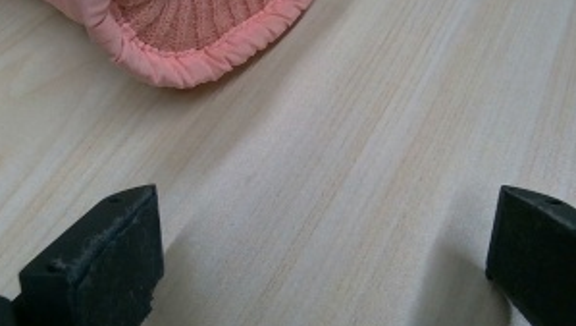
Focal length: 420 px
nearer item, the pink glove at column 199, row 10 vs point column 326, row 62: The pink glove at column 199, row 10.
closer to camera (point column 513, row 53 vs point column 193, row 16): Point column 193, row 16.
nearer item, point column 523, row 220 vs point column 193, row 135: Point column 523, row 220.
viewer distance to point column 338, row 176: 0.115 m.
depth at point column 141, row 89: 0.131 m.
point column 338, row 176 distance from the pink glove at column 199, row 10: 0.059 m.
